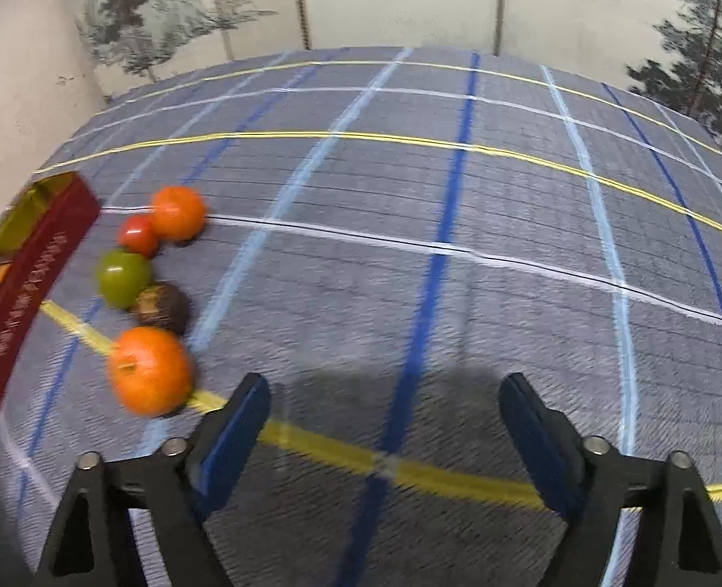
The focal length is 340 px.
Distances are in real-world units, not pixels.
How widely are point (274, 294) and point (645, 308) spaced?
20.0cm

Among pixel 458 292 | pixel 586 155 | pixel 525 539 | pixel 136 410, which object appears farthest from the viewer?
pixel 586 155

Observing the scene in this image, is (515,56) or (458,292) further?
(515,56)

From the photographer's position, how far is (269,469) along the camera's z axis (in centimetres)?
11.6

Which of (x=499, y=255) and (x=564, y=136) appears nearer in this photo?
(x=499, y=255)

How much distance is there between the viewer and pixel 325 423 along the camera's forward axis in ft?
0.412

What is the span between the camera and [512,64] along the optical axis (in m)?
0.356

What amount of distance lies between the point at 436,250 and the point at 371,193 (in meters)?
0.061

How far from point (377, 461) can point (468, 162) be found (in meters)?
0.197

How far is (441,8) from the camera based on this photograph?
54.8 centimetres

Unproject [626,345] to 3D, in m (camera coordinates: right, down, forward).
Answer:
(0.129, 0.026, 0.124)

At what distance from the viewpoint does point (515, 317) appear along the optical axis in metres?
0.142

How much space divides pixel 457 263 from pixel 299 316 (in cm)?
8.2

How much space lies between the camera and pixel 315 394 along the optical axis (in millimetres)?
133

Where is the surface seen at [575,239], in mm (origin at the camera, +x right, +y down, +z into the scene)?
(125, -31, 165)

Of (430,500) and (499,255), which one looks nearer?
(430,500)

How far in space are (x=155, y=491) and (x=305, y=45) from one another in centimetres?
99.3

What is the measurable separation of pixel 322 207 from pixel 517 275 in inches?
4.72

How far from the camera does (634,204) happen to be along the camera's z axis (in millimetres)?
178

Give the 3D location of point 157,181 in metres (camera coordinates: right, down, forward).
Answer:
(-0.189, -0.101, 0.254)

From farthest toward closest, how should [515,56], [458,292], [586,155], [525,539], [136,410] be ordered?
[515,56] > [586,155] > [458,292] > [136,410] > [525,539]

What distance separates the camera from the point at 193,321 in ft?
0.530

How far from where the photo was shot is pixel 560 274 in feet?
0.499
